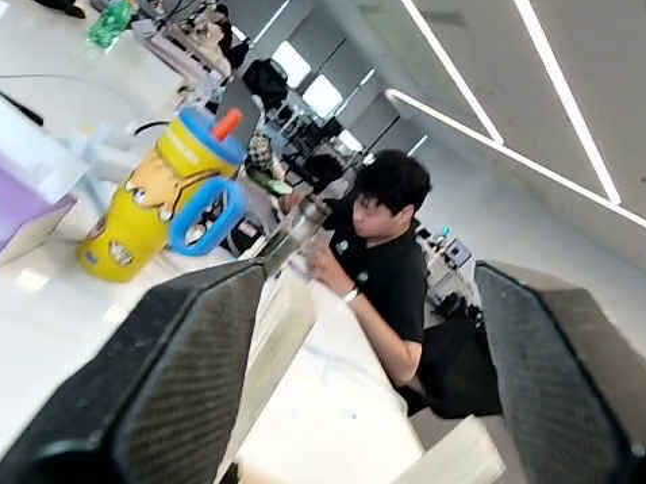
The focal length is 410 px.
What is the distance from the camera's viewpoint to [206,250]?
18.49 inches

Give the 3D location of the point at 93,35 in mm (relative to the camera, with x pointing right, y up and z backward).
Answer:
(-603, 548, -1162)

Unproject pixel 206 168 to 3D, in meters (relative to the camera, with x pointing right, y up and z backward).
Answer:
(-0.124, 0.079, -0.455)

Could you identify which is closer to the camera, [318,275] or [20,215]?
[20,215]

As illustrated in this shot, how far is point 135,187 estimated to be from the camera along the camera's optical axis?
0.465 metres

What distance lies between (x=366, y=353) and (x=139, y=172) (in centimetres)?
61.4

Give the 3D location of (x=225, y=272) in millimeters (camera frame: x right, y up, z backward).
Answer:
(-19, -6, -85)

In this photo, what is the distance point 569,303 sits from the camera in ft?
0.213

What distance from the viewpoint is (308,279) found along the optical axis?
3.235 feet

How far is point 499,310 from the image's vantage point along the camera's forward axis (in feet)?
0.269

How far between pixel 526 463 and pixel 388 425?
70.0 cm

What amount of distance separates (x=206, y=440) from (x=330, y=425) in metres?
0.557

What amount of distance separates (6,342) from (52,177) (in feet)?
0.508

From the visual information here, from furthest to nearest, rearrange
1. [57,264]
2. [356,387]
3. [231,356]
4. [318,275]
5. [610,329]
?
[318,275], [356,387], [57,264], [231,356], [610,329]

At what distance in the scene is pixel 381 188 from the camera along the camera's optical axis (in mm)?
1058

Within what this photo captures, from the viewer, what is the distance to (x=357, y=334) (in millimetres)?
954

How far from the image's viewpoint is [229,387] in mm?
81

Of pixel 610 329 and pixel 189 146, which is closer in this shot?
pixel 610 329

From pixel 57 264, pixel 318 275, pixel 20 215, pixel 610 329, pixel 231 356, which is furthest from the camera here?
pixel 318 275

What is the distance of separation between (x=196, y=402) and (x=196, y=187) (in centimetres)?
42.2

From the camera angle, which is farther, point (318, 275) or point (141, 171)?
point (318, 275)

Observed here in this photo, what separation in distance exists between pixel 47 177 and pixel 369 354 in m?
0.683

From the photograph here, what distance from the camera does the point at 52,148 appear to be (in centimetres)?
40.8
